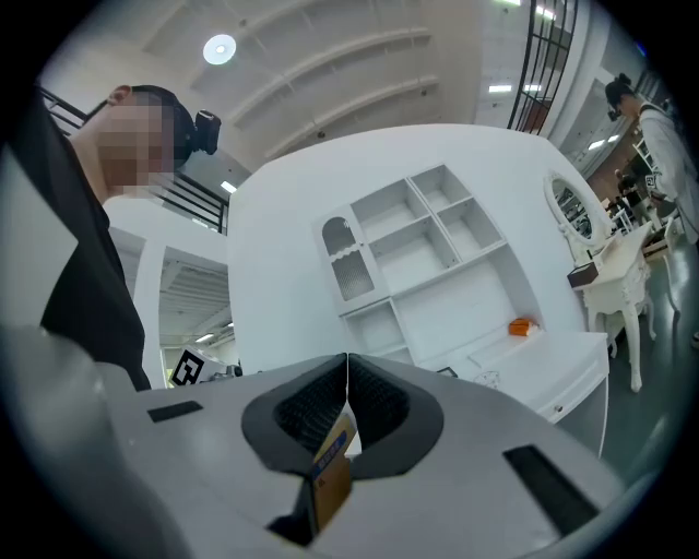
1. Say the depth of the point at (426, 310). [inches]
Roughly 37.7 in
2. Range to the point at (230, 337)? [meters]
Roughly 3.950 m
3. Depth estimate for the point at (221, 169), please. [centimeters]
Roughly 275.1 cm
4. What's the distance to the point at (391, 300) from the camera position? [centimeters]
Roughly 80.5 cm
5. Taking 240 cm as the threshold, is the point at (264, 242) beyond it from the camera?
No
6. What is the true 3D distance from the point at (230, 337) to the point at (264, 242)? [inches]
Roughly 159.7 in
